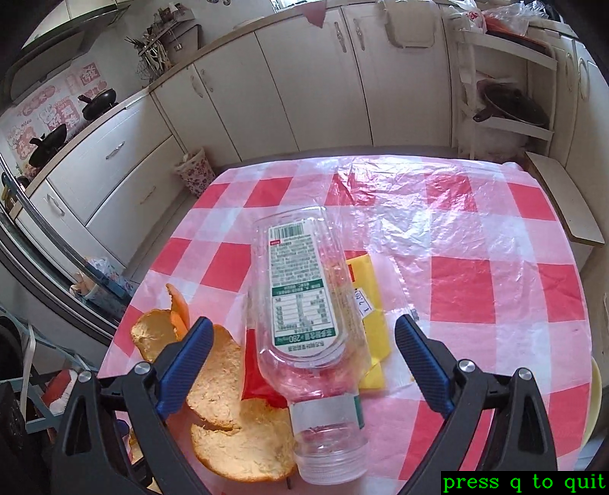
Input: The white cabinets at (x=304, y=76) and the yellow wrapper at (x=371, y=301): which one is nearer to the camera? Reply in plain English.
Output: Checking the white cabinets at (x=304, y=76) against the yellow wrapper at (x=371, y=301), the one with less depth is the yellow wrapper.
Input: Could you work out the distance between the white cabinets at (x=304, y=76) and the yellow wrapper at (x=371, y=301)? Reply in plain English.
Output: Measured in 3D, the distance from the white cabinets at (x=304, y=76) to the yellow wrapper at (x=371, y=301) is 98.3 centimetres.
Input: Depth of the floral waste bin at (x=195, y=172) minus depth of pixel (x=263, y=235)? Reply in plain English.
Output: Relative to the camera, the floral waste bin at (x=195, y=172) is deeper than pixel (x=263, y=235) by 100.0 centimetres.
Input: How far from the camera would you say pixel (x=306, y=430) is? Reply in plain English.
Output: The distance between the lens and pixel (x=306, y=430) is 9.0 centimetres.
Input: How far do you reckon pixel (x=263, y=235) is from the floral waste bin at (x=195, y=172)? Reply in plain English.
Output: The straight-line distance between pixel (x=263, y=235) and the floral waste bin at (x=195, y=172) is 123.9 centimetres.
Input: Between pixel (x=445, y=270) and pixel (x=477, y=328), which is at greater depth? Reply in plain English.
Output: Comparing pixel (x=477, y=328) and pixel (x=445, y=270), the more distant object is pixel (x=445, y=270).
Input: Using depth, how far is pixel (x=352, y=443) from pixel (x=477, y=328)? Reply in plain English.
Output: From pixel (x=352, y=443) to pixel (x=477, y=328) it is 11.3 centimetres.
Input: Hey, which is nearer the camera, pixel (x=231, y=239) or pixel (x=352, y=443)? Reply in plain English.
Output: Of the two, pixel (x=231, y=239) and pixel (x=352, y=443), the one nearest the camera is pixel (x=352, y=443).
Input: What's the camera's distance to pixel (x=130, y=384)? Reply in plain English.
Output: Relative to the camera, pixel (x=130, y=384) sits at a depth of 5.3 centimetres.
